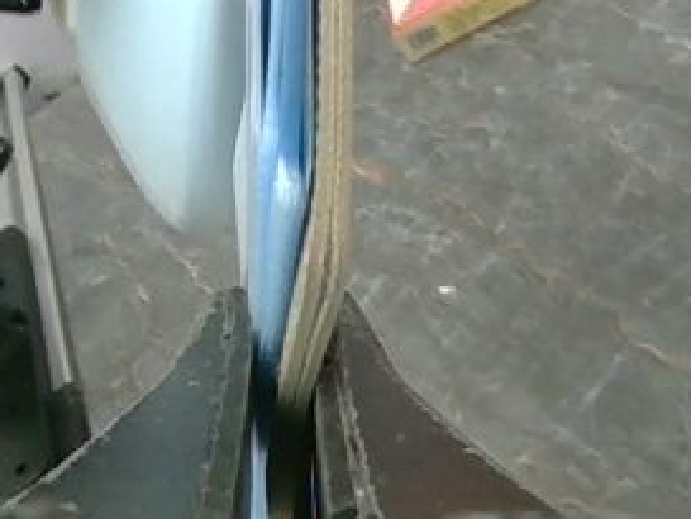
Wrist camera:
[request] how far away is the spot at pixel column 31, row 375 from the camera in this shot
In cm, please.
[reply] 50.6cm
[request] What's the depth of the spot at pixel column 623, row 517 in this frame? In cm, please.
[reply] 32.2cm
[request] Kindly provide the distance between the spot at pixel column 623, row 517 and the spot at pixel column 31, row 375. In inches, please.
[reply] 11.5in
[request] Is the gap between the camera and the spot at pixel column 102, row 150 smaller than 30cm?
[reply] No
